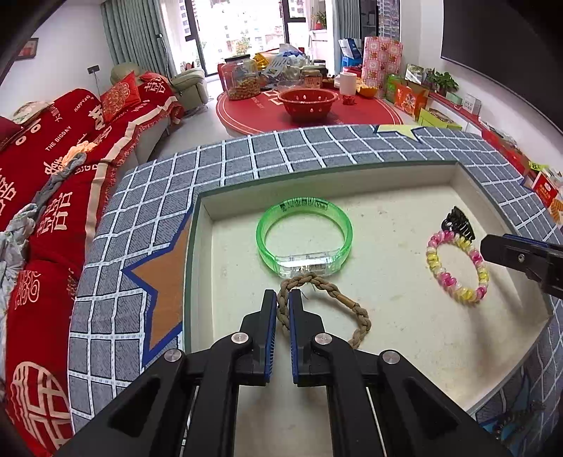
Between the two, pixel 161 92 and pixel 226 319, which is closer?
pixel 226 319

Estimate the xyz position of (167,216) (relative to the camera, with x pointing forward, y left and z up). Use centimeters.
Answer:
(21.4, 12.8, 2.7)

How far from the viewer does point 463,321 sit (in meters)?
0.12

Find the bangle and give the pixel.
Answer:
[305,235]

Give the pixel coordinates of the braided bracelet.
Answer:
[326,309]

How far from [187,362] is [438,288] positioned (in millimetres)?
172

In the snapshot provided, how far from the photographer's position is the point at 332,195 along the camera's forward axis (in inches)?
7.73

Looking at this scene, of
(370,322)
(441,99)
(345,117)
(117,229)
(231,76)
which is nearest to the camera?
(370,322)

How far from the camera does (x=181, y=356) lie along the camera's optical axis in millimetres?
61

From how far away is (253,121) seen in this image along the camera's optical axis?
614mm

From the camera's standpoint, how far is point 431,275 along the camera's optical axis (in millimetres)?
144

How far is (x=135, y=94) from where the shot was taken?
117.3 centimetres

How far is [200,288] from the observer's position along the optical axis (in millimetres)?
140

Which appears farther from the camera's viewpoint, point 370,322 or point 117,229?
point 117,229

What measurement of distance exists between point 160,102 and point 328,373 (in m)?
1.99

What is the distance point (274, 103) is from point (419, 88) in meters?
1.82

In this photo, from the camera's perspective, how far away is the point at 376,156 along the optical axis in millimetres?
247

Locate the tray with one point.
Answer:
(203, 267)

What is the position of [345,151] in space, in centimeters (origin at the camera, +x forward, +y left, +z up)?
(25.7, -7.9, 11.5)

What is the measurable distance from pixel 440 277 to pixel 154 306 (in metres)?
0.23
